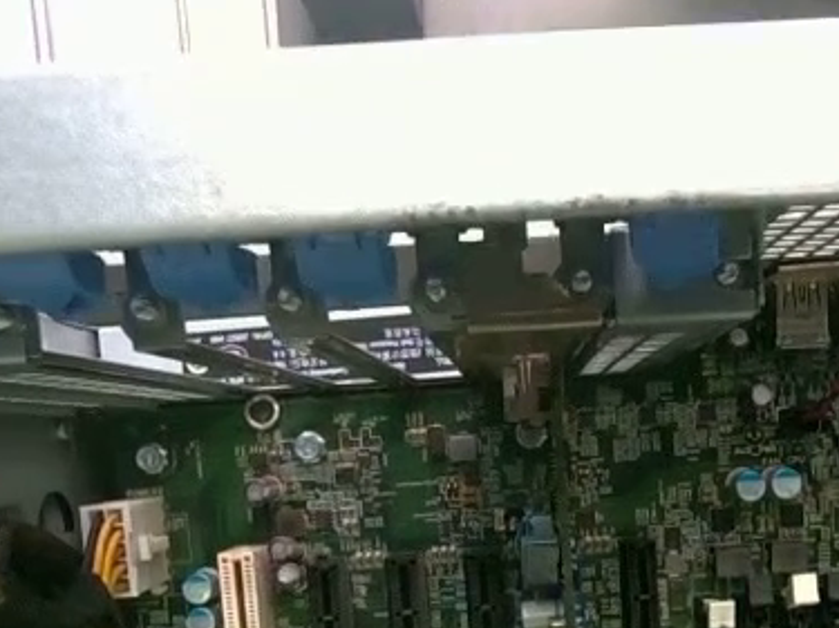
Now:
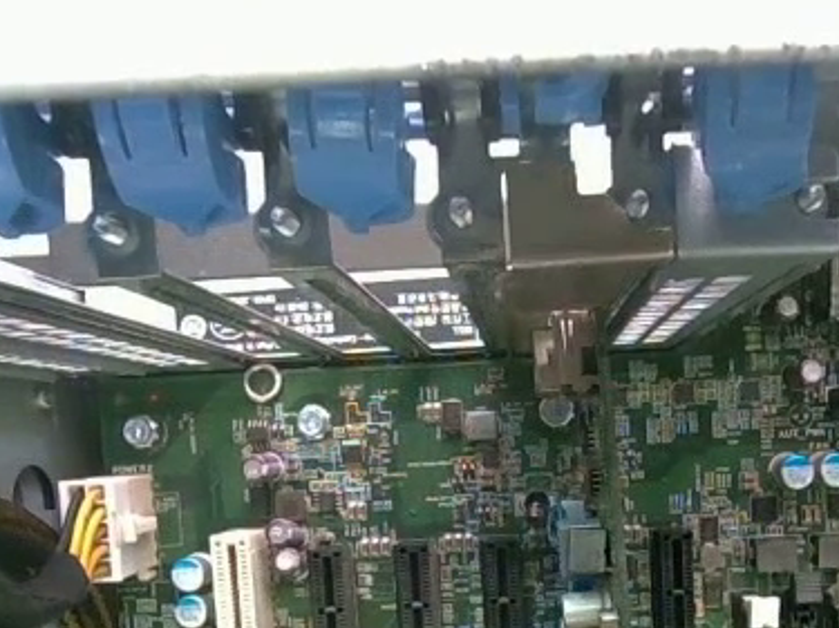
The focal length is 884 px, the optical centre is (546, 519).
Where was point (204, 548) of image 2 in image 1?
[212, 564]
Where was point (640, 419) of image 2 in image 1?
[607, 439]
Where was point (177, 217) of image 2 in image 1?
[201, 301]
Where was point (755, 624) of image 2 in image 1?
[713, 625]
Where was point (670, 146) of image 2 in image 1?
[609, 232]
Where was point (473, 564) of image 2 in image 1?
[457, 574]
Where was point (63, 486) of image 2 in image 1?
[84, 510]
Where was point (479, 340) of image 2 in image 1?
[459, 371]
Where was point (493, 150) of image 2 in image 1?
[462, 238]
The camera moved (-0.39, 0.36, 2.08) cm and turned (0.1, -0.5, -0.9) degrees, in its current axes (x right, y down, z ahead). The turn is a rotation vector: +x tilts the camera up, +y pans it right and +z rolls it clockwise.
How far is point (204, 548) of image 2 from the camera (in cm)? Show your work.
In image 1: (212, 564)
Lens distortion: small
With the camera's turn undone = (212, 564) rotated by (-0.1, 0.5, 0.9) degrees = (220, 560)
Parallax in x = 220 - 204 = 16 px
Pixels from centre = 220 - 546 = -326 px
Depth = (focal length × move right - pixels from centre × move ahead) / parallax = (884 × (-0.39) - (-326) × 2.08) / 16 = (-344.76 - (-678.08)) / 16 = 333.32 / 16 = 20.8 cm
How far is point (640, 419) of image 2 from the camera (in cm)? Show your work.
In image 1: (607, 439)
Lens distortion: small
With the camera's turn undone = (607, 439) rotated by (-0.1, 0.5, 0.9) degrees = (616, 442)
Parallax in x = 616 - 640 = -24 px
Pixels from centre = 616 - 546 = 70 px
Depth = (focal length × move right - pixels from centre × move ahead) / parallax = (884 × (-0.39) - 70 × 2.08) / (-24) = (-344.76 - 145.6) / (-24) = -490.36 / (-24) = 20.4 cm
